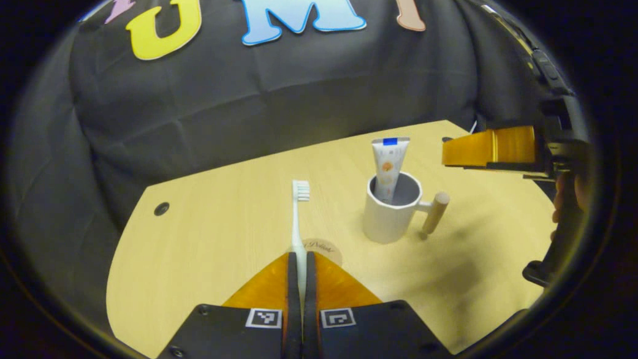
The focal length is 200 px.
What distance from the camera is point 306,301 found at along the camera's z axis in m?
0.08

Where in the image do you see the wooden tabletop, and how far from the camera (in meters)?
(214, 224), 0.331 meters

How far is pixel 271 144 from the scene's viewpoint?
0.62 meters

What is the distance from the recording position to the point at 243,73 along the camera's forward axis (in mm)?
448

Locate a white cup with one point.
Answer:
(391, 212)

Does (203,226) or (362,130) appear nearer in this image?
(203,226)

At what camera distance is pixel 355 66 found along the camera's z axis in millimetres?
497

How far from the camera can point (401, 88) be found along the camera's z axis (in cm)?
53.8

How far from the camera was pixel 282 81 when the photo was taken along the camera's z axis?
1.628ft

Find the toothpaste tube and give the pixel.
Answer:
[390,163]

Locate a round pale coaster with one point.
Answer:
[324,250]

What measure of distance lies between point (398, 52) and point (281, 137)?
1.627 feet

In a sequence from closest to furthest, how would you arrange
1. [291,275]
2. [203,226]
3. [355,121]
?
[291,275], [203,226], [355,121]

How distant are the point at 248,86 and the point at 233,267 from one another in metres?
0.52

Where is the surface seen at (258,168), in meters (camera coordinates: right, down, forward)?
(-0.152, -0.032, 0.475)

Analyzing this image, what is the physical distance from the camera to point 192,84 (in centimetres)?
42.2

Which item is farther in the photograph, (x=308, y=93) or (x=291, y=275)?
(x=308, y=93)

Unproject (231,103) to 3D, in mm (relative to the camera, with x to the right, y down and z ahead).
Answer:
(-253, -253, 495)

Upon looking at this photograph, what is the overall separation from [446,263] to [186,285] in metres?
0.42

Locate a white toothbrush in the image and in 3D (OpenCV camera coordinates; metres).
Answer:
[297, 241], at (-0.016, 0.055, 0.144)

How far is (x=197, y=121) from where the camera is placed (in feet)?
1.63

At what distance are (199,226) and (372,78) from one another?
2.119ft
